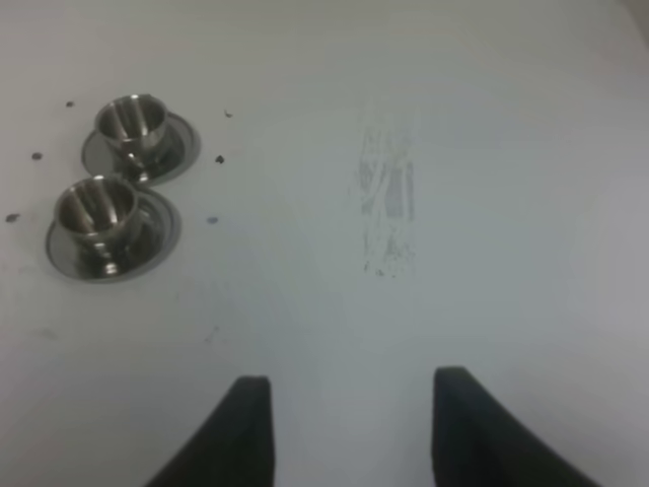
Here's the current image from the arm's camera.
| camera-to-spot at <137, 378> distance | 0.40 m. |
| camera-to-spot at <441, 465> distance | 0.11 m. |
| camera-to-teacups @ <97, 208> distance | 0.46 m. |
